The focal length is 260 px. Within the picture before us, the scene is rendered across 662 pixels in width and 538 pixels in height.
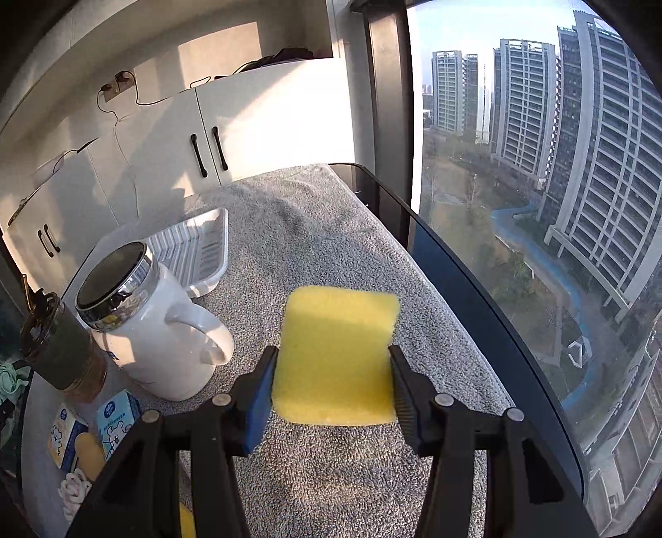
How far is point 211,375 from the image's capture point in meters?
0.20

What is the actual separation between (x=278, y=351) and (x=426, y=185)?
2.670 feet

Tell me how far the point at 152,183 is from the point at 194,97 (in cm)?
27.0

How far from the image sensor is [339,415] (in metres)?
0.10

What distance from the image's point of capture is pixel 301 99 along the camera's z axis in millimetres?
527

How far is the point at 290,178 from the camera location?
51.0cm

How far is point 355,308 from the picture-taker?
11.8cm

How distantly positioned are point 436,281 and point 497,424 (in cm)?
21.6

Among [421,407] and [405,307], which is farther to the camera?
[405,307]

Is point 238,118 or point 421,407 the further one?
point 238,118

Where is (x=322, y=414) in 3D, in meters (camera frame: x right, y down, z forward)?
(-0.004, 0.052, 0.096)

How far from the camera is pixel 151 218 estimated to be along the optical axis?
50.0cm

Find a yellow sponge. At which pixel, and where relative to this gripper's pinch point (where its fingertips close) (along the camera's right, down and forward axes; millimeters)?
[337, 356], offset (1, -7, -23)

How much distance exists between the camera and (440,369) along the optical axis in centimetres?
18.3

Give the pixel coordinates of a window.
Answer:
[538, 165]

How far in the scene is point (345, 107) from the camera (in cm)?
57.0

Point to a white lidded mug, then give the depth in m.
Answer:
(153, 331), 0.137 m

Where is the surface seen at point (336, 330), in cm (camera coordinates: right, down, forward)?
(0.2, 1.9, 11.2)

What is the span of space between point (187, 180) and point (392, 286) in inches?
25.42

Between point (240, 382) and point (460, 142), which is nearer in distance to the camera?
point (240, 382)
